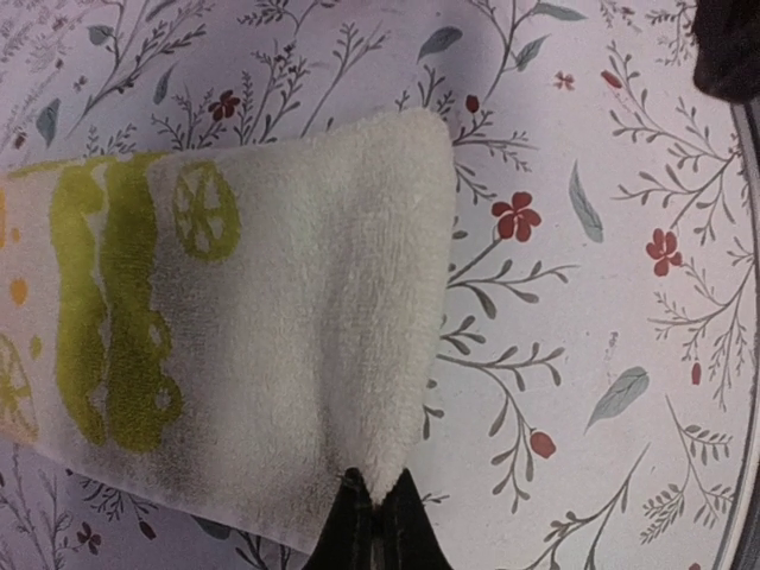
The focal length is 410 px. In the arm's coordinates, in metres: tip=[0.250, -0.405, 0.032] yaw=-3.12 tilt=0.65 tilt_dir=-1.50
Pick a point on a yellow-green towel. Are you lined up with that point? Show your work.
Yellow-green towel: at (261, 321)
Spot straight below the gripper: (381, 459)
Offset right in the picture ≈ -0.034 m
Offset up in the picture ≈ 0.043 m
Picture right, in the arm's axes = (cos(yaw), sin(yaw)) = (cos(-3.12), sin(-3.12)) = (-1.000, -0.022)
Picture up, in the arm's axes = (-sin(yaw), cos(yaw)) = (0.022, -1.000)
Move = offset right × picture right + offset up × picture up = -0.034 × (-1.000, -0.022) + 0.043 × (0.022, -1.000) = (0.035, -0.042) m
Goal = tip + move = (0.250, -0.405) + (0.035, -0.042) = (0.285, -0.447) m
Length of the move = √(0.035² + (-0.042)²) = 0.055 m
Lined up (within 0.02 m)? 0.055 ≥ 0.02, so no
